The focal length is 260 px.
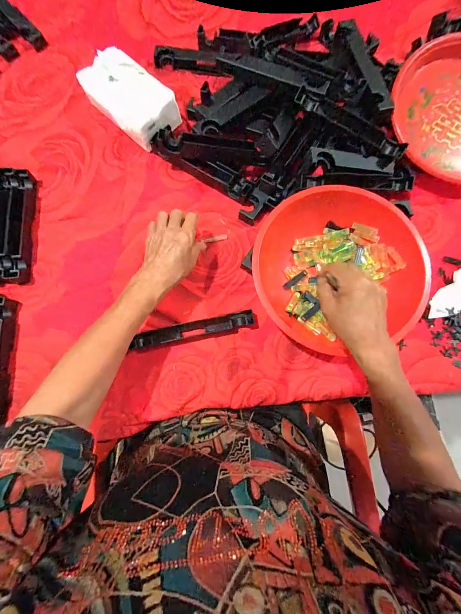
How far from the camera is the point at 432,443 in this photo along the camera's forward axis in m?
0.306

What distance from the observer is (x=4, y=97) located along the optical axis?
20.28 inches

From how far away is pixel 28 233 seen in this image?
44.9 centimetres

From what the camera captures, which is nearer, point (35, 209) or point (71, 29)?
point (35, 209)

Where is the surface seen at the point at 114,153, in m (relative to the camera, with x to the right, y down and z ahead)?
(-0.217, -0.287, 0.493)

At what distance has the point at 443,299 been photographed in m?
0.447

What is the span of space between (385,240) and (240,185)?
25.7 centimetres

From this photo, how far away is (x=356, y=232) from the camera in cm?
43.8

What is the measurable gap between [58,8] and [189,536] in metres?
0.925

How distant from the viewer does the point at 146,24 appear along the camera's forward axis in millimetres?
538

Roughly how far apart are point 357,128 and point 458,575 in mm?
556

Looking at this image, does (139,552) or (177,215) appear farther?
(177,215)

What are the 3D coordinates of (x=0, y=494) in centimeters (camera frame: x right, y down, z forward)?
(-17.8, 14.5, 20.5)

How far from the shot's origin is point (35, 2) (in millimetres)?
556

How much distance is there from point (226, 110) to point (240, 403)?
1.614ft

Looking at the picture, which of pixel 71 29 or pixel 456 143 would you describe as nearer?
pixel 456 143

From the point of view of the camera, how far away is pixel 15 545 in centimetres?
18.6

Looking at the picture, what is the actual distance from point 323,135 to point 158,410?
52.4cm

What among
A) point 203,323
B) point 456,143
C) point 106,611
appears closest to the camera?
point 106,611

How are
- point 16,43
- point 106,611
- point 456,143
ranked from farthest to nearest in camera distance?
point 16,43 > point 456,143 > point 106,611

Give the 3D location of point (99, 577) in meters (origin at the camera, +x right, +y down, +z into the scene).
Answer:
(-0.086, 0.177, 0.173)

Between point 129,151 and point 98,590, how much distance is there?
0.582m

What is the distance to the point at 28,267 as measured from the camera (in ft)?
1.454
